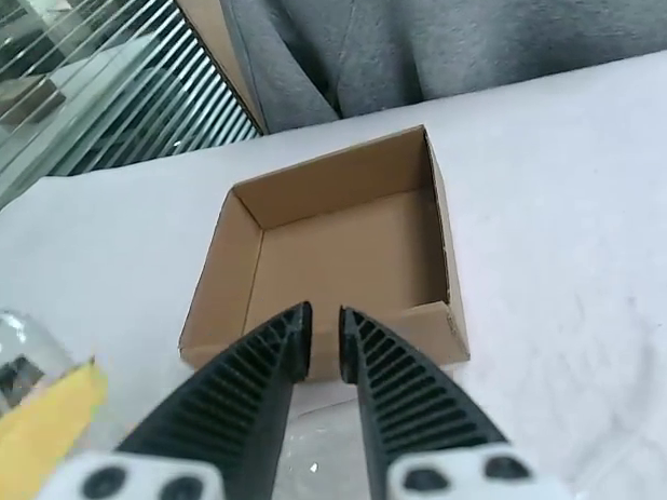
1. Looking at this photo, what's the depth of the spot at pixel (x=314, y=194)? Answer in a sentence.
It's 40.5cm away.
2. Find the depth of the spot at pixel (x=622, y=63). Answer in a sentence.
I'd estimate 42.3cm.
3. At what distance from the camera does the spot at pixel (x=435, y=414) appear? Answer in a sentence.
The spot at pixel (x=435, y=414) sits about 9.2cm away.
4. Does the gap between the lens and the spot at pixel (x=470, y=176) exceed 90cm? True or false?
False.
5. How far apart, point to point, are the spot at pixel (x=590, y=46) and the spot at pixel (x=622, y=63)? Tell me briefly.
Estimated: 3.1cm.
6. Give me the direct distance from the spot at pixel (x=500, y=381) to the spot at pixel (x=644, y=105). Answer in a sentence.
It comes to 26.7cm.
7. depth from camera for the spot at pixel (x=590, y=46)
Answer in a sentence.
Its depth is about 42.2cm.
